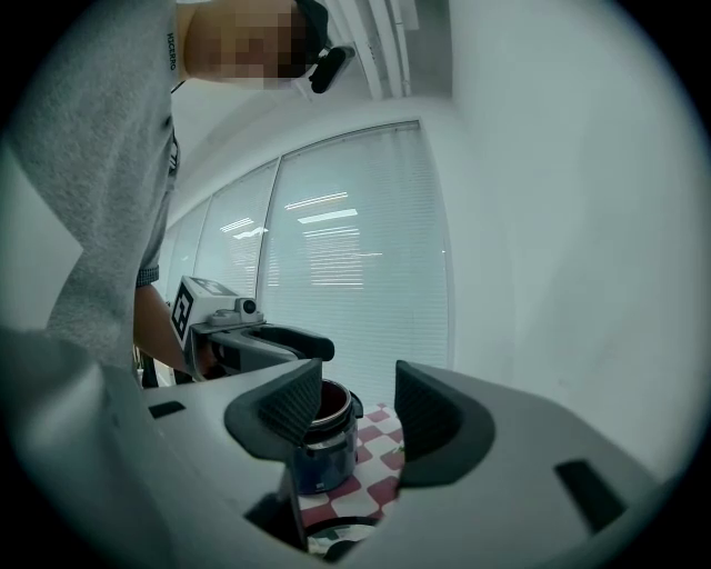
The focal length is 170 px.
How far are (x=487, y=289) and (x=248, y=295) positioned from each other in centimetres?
131.0

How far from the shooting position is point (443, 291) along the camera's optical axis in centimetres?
66.9

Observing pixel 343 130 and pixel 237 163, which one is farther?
pixel 237 163

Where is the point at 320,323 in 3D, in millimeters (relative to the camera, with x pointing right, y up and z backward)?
(-179, -214, -818)

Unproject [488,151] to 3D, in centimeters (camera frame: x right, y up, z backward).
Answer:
(71.9, 70.7, -63.7)

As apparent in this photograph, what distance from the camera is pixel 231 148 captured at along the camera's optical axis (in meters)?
1.55

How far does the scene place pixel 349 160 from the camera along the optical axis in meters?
0.93

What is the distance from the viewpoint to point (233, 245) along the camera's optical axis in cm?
113.9

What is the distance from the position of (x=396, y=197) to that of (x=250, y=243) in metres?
1.00

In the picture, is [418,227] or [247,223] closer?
[418,227]

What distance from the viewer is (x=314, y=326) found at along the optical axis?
0.82 meters

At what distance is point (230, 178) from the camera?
4.460ft

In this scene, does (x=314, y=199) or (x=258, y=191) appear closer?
(x=314, y=199)

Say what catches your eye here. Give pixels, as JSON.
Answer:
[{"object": "lid", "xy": [333, 541]}, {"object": "pot", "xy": [320, 445]}]

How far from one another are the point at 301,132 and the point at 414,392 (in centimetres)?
172.8

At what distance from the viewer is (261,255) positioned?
1.01 metres

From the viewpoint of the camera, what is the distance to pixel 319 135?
1026mm

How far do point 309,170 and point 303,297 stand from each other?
85.7cm
